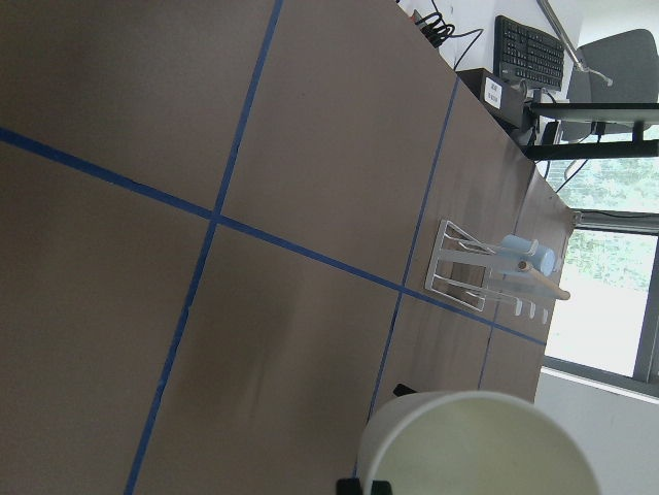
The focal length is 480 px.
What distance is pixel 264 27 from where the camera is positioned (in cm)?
54.6

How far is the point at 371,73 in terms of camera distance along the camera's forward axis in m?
0.689

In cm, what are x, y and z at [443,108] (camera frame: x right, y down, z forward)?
(19.8, -24.8, 84.0)

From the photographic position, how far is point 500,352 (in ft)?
3.800

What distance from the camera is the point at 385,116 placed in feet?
2.385

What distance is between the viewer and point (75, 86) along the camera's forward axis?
1.350 ft

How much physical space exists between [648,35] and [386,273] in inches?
69.56

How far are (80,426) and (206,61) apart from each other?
380 mm

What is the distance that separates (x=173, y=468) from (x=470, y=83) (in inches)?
35.76

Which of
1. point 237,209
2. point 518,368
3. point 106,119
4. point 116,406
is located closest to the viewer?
point 106,119

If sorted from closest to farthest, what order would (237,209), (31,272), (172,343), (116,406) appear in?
(31,272) → (116,406) → (172,343) → (237,209)

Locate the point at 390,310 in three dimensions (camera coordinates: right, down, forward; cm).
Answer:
(10.1, 10.1, 79.8)

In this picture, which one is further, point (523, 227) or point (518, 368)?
point (518, 368)

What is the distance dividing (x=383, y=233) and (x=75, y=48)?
485 millimetres

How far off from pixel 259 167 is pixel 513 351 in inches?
36.35

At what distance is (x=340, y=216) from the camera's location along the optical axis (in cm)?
67.9

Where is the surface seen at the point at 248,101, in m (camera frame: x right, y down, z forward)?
(-0.092, -0.169, 0.543)

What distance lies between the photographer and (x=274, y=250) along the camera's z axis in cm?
59.6

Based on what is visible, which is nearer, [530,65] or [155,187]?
[155,187]

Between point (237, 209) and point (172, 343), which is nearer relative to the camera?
point (172, 343)

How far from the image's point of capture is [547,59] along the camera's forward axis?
136.6 cm

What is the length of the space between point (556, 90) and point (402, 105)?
3.017 feet

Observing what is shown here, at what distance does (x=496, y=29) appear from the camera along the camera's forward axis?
115.1 cm
